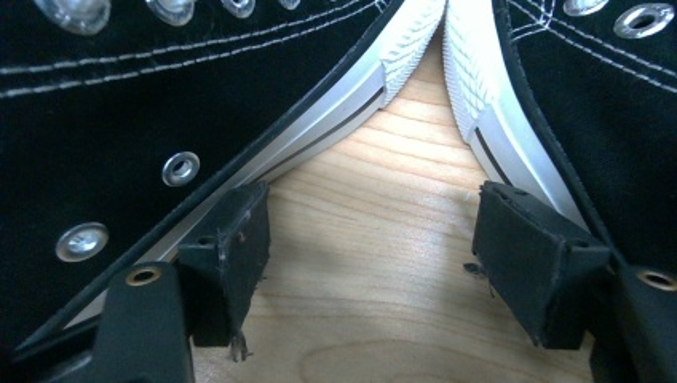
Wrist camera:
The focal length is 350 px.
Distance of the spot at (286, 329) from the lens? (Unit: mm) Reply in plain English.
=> The spot at (286, 329) is at a depth of 130 millimetres.
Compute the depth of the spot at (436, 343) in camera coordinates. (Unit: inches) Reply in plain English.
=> The distance between the lens and the spot at (436, 343) is 4.8 inches.
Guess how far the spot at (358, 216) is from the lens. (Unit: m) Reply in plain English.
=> The distance between the lens and the spot at (358, 216) is 0.127 metres.
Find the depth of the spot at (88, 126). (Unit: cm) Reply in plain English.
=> The range from the camera to the spot at (88, 126) is 7.1 centimetres.
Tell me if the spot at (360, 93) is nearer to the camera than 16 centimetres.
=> yes
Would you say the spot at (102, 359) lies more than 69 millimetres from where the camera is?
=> no
